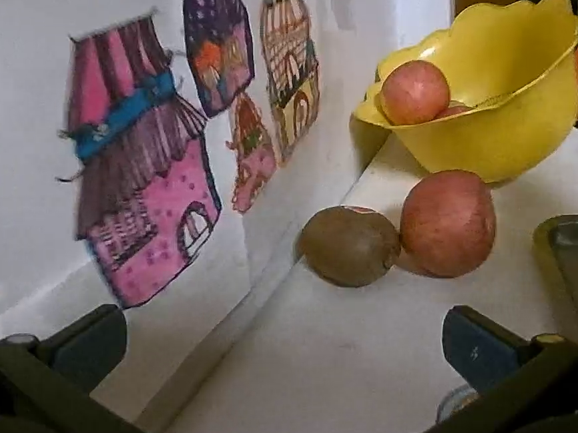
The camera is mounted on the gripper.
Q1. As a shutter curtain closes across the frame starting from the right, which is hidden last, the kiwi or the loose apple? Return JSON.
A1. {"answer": "the kiwi"}

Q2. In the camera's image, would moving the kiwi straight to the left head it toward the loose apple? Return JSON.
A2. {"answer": "no"}

